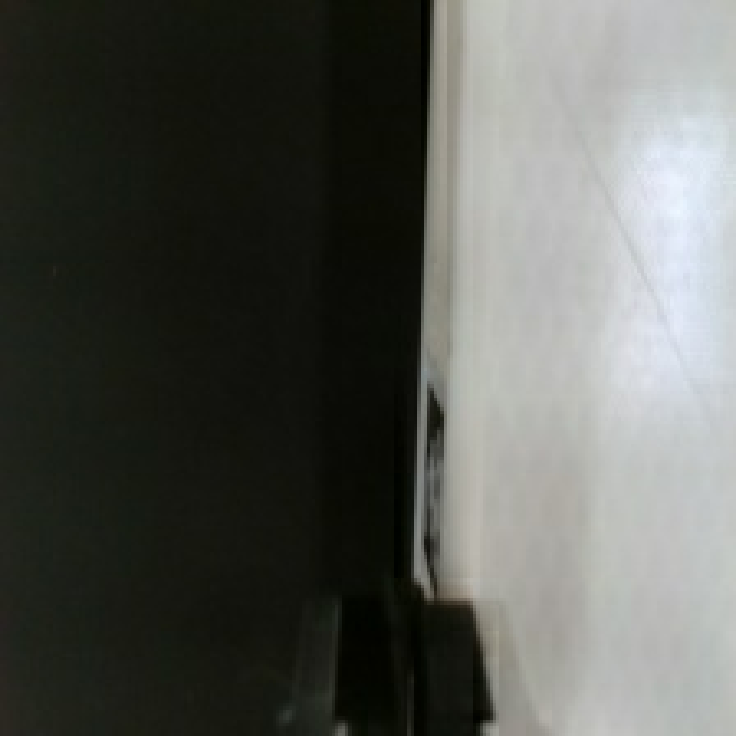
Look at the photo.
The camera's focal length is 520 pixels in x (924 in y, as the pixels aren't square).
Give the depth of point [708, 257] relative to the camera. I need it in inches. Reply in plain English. Around 4.3 inches.
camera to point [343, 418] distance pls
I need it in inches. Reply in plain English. Close to 4.5 inches.
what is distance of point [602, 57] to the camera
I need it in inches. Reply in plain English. I'd estimate 4.2 inches.
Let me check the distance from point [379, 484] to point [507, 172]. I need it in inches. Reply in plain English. Estimated: 1.8 inches.
